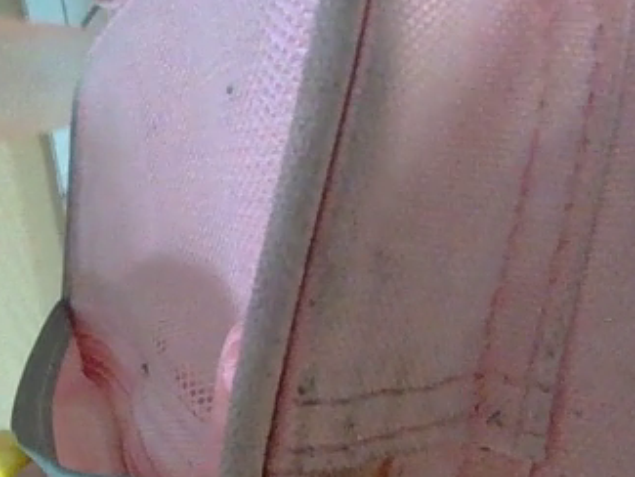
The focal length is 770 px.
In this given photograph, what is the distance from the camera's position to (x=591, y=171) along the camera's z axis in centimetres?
9.9

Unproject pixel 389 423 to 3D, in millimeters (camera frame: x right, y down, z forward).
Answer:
(8, 20, 84)

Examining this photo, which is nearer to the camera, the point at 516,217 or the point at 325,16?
the point at 325,16

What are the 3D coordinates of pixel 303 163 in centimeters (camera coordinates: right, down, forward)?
(-0.1, -0.7, 7.2)

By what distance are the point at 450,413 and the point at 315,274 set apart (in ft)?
0.103

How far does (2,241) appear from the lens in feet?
2.349

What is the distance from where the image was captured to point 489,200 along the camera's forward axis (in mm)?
94

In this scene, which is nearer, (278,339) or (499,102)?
(278,339)

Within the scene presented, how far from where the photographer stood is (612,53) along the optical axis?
3.88 inches

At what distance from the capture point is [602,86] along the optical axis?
0.099 metres

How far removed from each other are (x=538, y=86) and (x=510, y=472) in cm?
4.7

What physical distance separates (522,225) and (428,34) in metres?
0.029

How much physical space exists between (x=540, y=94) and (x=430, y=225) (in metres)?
0.024

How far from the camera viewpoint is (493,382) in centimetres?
9.7

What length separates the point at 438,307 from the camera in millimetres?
89

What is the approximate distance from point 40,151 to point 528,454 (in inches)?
28.36

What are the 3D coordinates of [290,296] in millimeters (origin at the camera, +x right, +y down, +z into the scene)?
(-3, 5, 71)

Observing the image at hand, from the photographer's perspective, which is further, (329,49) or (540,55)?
(540,55)

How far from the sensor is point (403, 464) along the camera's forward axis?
3.43 inches

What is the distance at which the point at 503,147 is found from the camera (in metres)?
0.094

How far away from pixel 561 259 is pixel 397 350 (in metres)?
0.028
